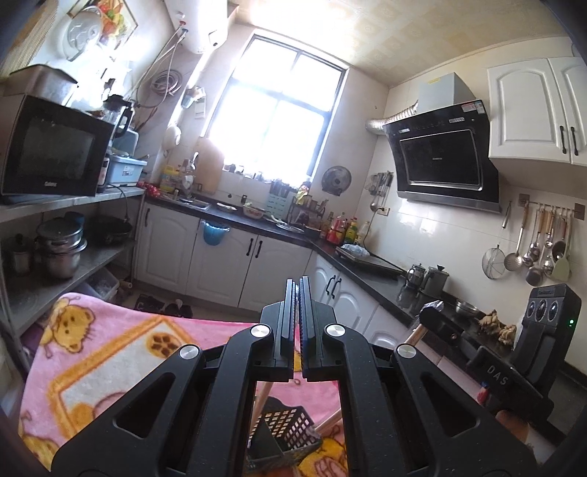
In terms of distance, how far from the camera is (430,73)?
4.786ft

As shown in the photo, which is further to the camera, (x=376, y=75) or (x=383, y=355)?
(x=376, y=75)

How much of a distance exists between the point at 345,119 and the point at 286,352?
2417mm

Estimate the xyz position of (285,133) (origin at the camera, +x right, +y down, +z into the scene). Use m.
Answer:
(-0.068, -0.988, 2.078)

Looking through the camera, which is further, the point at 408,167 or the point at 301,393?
the point at 408,167

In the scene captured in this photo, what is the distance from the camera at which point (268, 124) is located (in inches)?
79.39

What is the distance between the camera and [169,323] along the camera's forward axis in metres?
0.52

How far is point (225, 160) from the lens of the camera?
77.02 inches

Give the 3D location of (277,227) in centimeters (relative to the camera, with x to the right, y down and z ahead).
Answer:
(-11.8, -5.3, 174.3)

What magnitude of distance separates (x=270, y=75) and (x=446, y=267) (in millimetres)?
2322

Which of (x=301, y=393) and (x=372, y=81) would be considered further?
(x=372, y=81)

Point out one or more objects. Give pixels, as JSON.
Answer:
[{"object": "black basket", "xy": [284, 436]}]

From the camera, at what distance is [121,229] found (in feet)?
3.62

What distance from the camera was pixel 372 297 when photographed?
0.93 metres

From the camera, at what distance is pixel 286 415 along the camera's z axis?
0.27m

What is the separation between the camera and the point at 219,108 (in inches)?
73.49

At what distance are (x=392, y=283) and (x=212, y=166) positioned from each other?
5.474ft

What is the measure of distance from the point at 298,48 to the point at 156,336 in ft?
9.04
